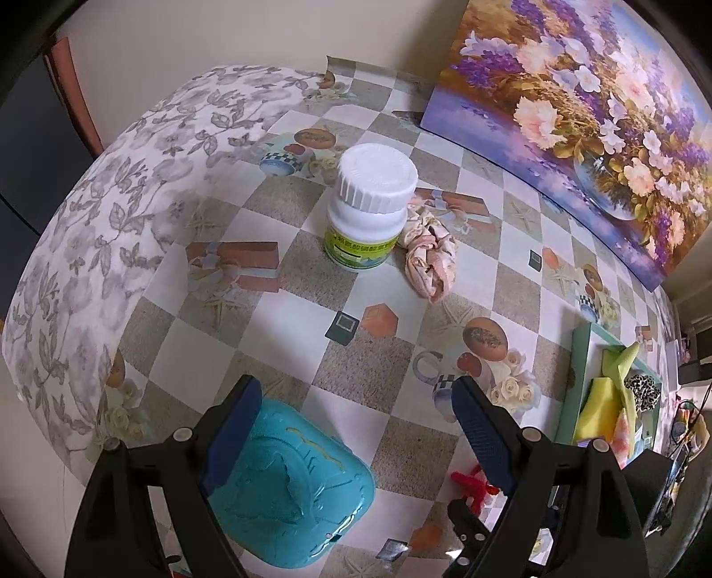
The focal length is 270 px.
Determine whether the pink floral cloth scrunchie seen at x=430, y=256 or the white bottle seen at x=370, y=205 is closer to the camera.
The white bottle.
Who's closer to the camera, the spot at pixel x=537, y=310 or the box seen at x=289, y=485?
The box seen at x=289, y=485.
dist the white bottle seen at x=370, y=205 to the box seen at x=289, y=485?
Approximately 5.9 inches.
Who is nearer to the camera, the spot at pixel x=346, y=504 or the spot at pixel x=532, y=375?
The spot at pixel x=346, y=504.
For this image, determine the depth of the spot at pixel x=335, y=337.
Approximately 8.4 inches.
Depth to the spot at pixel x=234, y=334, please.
Approximately 8.0 inches.
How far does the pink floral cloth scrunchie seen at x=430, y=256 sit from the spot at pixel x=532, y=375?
Approximately 6.3 inches.
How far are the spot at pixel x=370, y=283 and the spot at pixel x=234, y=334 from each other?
Approximately 4.8 inches.
